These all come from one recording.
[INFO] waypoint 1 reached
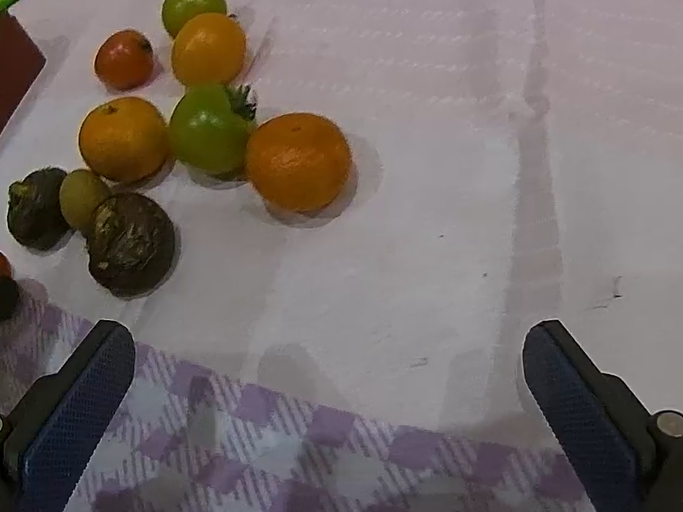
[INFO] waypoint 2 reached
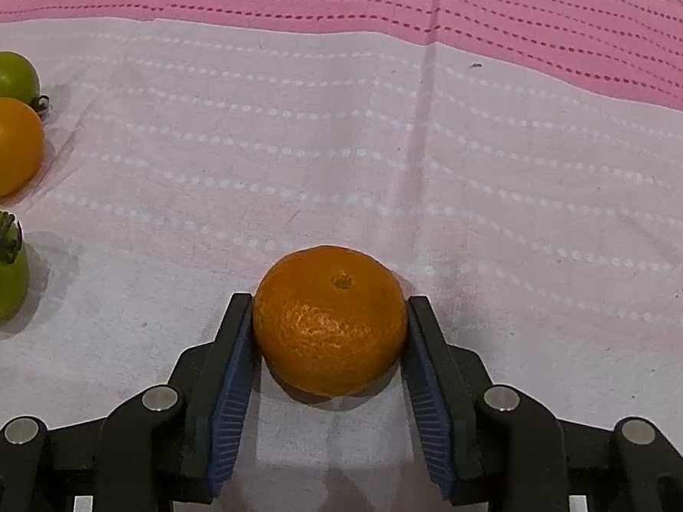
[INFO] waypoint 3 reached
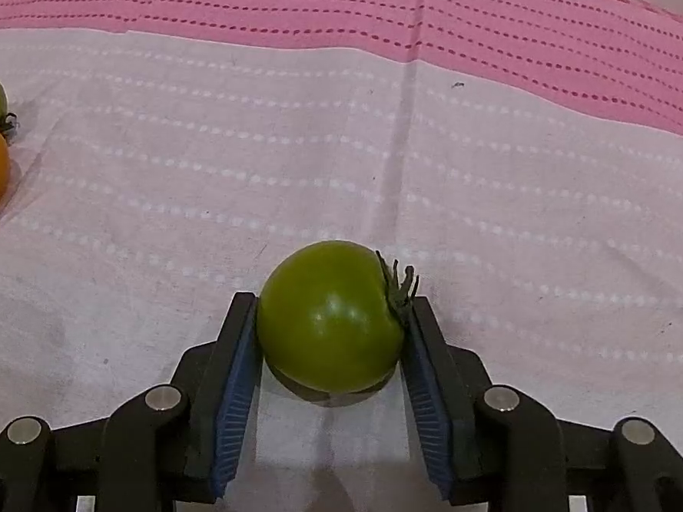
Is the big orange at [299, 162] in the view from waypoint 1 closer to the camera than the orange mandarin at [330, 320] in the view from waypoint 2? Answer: No.
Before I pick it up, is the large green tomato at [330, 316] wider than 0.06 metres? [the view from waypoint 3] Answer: No.
